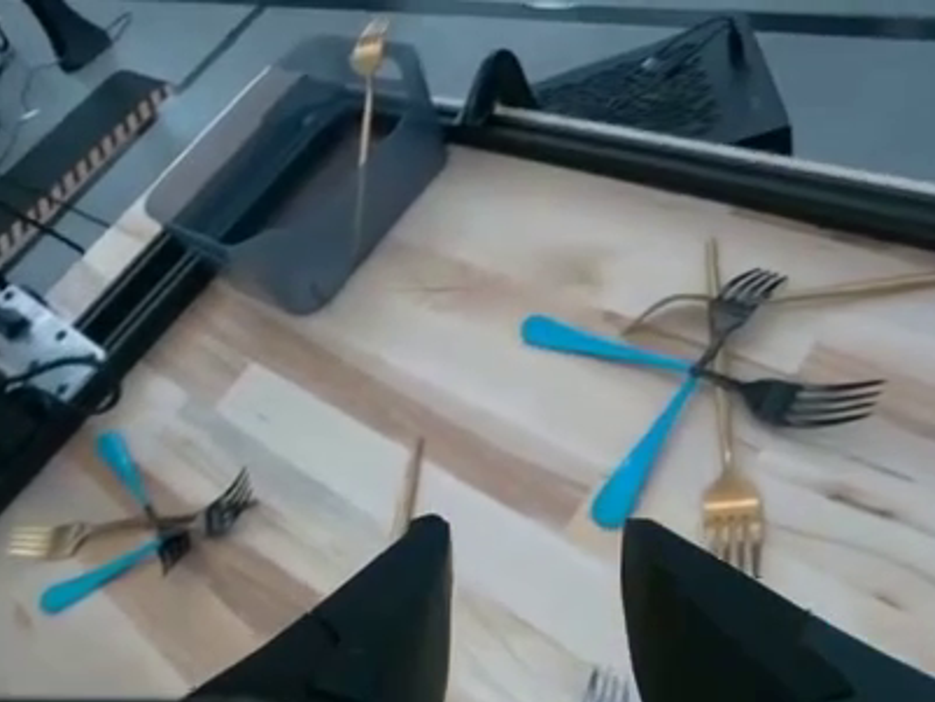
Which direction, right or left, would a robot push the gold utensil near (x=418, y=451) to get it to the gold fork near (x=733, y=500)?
Right
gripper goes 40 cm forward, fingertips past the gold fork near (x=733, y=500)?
Yes
